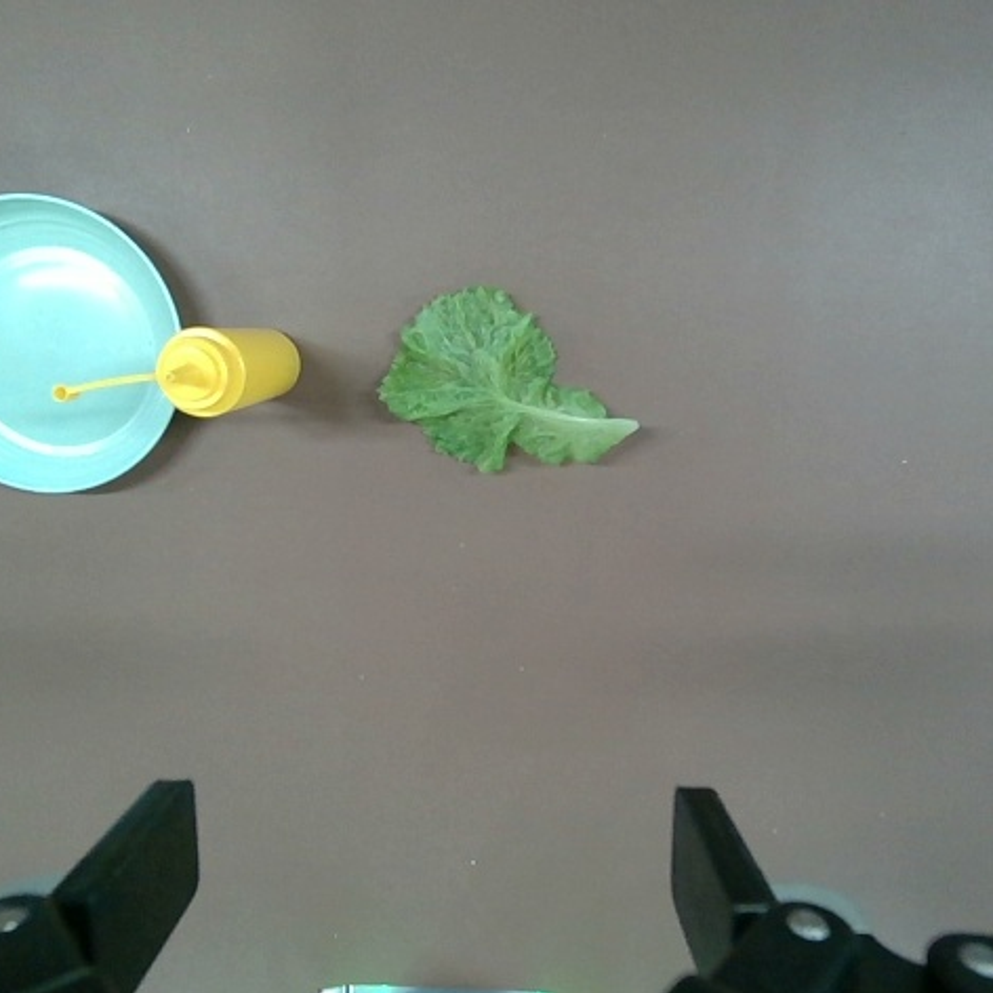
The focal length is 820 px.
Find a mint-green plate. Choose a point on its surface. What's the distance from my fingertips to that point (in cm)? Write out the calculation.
Where the fingertips would meet: pixel (441, 805), depth ≈ 16.4 cm
Mint-green plate: pixel (24, 295), depth ≈ 56.0 cm
Forward = object depth - fingertip depth = 56.0 - 16.4 = 39.6 cm
Right of the fingertips ≈ -31.6 cm
Down from the fingertips ≈ -20.8 cm
Total distance = sqrt(forward^2 + right^2 + down^2) = sqrt(39.6^2 + (-31.6)^2 + (-20.8)^2) = 54.8 cm
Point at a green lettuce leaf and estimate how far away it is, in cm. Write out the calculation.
Position in the image: (474, 369)
Opposite edges: (416, 318), (560, 462)
Size in pixels = sqrt((560 - 416)^2 + (462 - 318)^2) = 204 px
True size ≈ 14.0 cm
Distance = focal length * true size / size in pixels = 820 * 14.0 / 204 = 56.3 cm
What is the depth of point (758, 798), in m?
0.637
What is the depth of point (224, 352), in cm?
43.3
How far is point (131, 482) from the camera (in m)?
0.593
